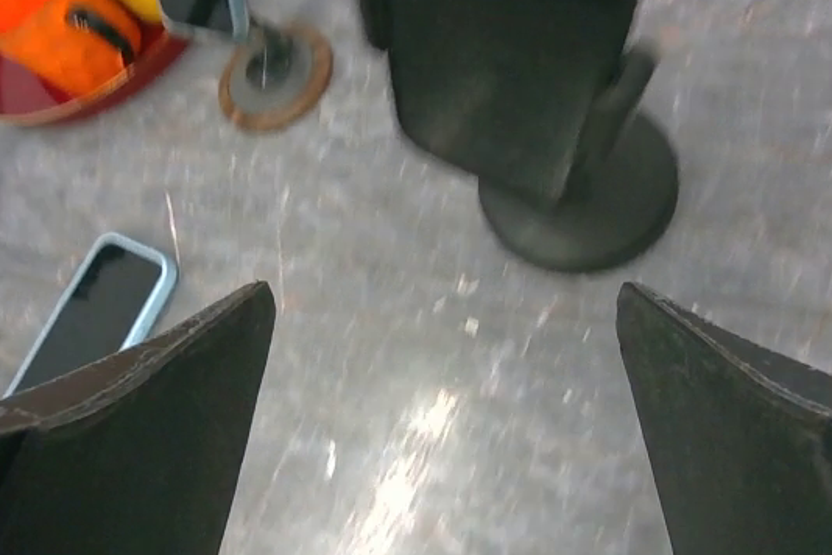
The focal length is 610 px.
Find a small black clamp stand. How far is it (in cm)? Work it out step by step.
Pixel: (276, 77)
Opposite edges: (248, 128), (305, 25)
Apparent span = √((305 − 248)² + (128 − 25)²) = 118 px
Physical span ≈ 9.0 cm
Distance from the camera = focal length × physical span ÷ apparent span = 610 × 9.0 ÷ 118 = 46.5 cm
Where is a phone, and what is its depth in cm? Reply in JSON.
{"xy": [114, 300], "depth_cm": 40.5}
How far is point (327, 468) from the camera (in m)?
0.332
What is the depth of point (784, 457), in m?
0.076
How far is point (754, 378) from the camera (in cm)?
8.8
